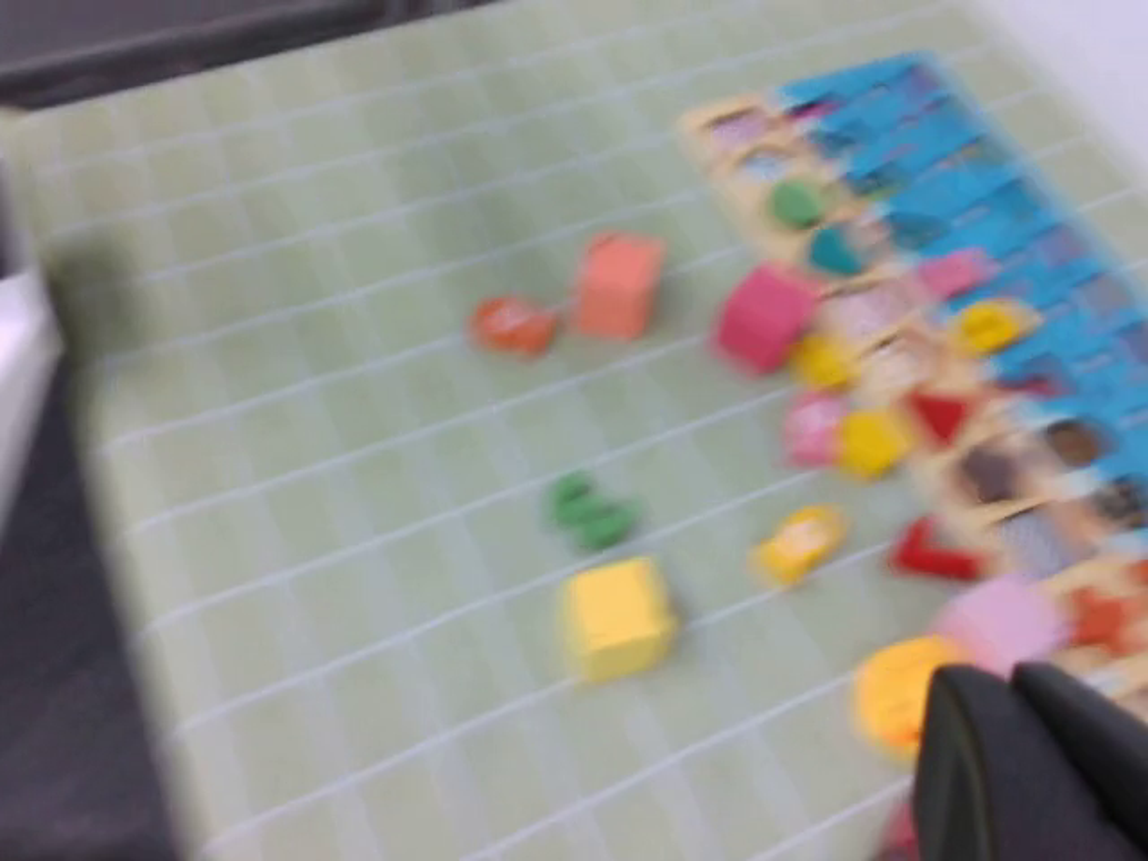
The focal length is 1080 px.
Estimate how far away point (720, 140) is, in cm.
63.9
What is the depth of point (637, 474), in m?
0.505
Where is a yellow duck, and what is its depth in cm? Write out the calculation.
Pixel: (897, 689)
Edge pixels: (872, 741), (919, 636)
Size in the image = √((919 − 872)² + (741 − 636)²) = 115 px
True size ≈ 4.9 cm
Depth = focal length × true size / size in the image = 1080 × 4.9 / 115 = 46.0 cm
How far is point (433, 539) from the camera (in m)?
0.479
